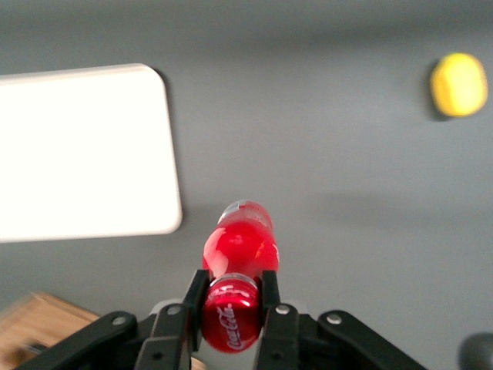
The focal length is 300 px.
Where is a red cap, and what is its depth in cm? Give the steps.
Pixel: (232, 315)
Edges: (231, 274), (231, 352)
Size in the image = 352 - 274 = 78 px
Physical size ≈ 3.3 cm
Depth = focal length × physical size / size in the image = 300 × 3.3 / 78 = 12.7 cm
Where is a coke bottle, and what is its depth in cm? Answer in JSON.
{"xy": [240, 250], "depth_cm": 16.9}
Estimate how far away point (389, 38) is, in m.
0.42
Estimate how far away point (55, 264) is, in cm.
52.7
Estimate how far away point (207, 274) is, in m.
0.15
